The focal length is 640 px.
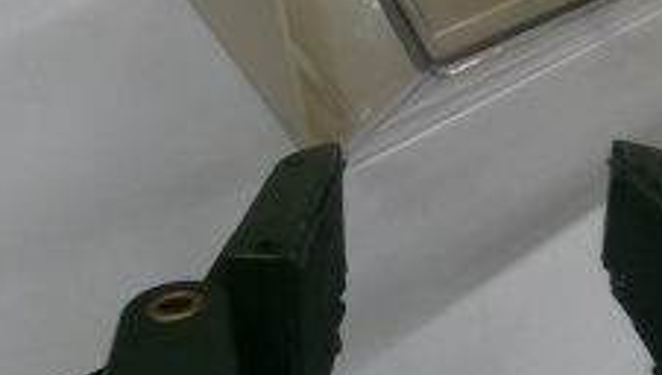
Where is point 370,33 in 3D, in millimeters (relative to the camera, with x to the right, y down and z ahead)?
(16, -61, 248)

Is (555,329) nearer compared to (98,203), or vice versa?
(555,329)

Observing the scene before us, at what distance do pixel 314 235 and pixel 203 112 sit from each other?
157 millimetres

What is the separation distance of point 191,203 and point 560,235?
0.382 feet

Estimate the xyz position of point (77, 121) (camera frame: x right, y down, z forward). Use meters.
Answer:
(-0.085, -0.023, 0.227)

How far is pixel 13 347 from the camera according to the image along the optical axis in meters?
0.18

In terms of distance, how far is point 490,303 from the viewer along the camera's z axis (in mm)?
183

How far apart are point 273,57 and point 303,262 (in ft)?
0.44

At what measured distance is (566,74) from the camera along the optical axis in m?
0.24

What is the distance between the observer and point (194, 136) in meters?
0.22

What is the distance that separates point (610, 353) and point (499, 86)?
105 millimetres

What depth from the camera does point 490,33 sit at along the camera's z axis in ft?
0.43

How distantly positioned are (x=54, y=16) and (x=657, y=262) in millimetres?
245

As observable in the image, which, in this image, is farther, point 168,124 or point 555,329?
point 168,124

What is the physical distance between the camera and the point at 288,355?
2.99 inches

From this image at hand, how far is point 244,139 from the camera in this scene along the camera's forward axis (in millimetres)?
221

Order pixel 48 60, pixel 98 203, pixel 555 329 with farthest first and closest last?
pixel 48 60, pixel 98 203, pixel 555 329

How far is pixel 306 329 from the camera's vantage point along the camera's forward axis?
0.253 ft

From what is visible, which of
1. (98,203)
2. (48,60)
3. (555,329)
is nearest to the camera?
(555,329)

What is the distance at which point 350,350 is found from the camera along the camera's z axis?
177mm

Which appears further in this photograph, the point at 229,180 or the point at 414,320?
the point at 229,180

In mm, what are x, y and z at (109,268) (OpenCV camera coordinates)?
(-63, 23, 194)
